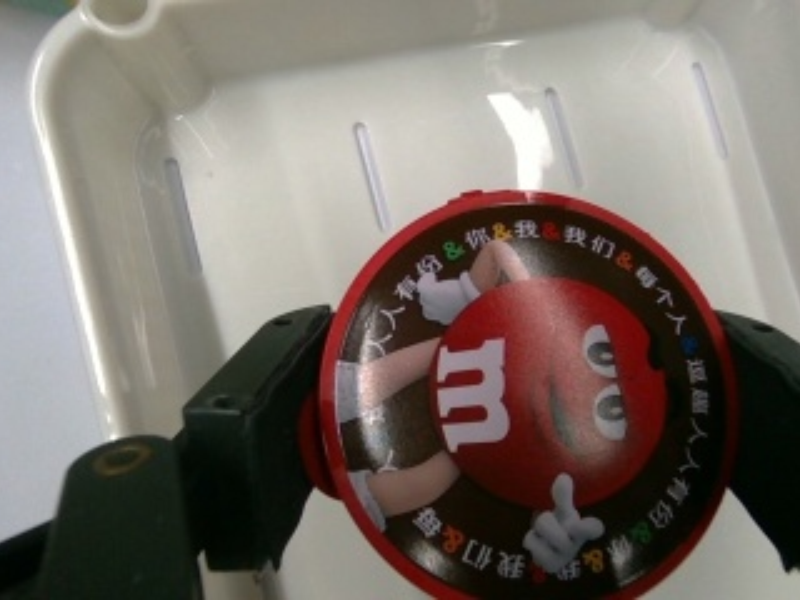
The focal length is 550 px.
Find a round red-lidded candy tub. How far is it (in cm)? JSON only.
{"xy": [518, 391], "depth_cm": 7.7}
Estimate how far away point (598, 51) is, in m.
0.185
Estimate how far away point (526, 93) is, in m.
0.179
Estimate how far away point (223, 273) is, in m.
0.158
